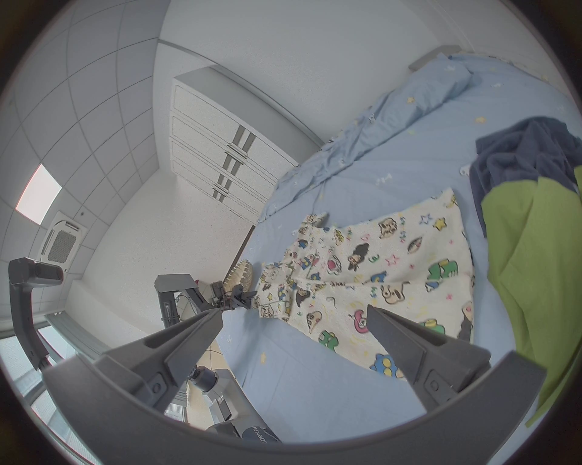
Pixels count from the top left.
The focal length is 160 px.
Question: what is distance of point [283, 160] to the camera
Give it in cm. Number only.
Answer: 139.3

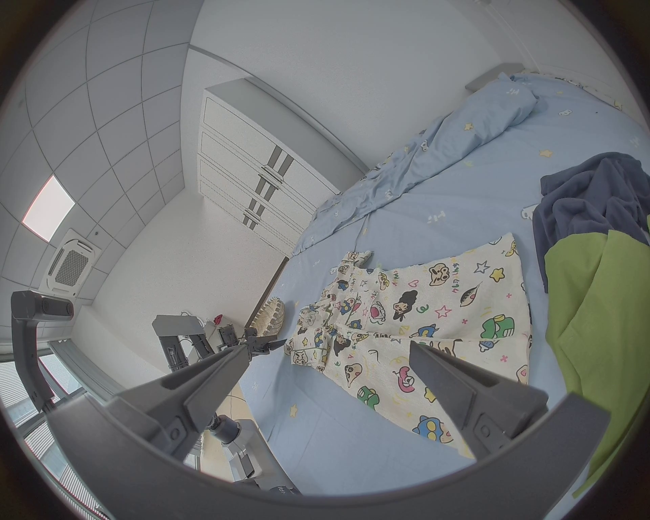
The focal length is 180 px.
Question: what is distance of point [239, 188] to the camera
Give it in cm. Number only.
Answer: 180.6

